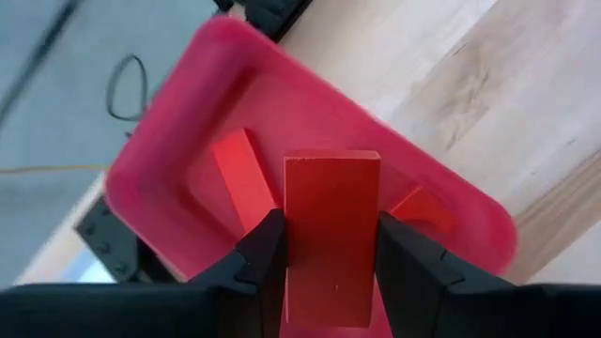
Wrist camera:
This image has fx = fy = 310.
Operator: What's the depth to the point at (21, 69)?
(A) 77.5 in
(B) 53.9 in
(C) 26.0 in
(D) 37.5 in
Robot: (B)
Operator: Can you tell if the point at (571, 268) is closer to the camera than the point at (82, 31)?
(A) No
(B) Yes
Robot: (B)
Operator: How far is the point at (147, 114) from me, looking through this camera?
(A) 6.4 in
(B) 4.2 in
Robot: (A)
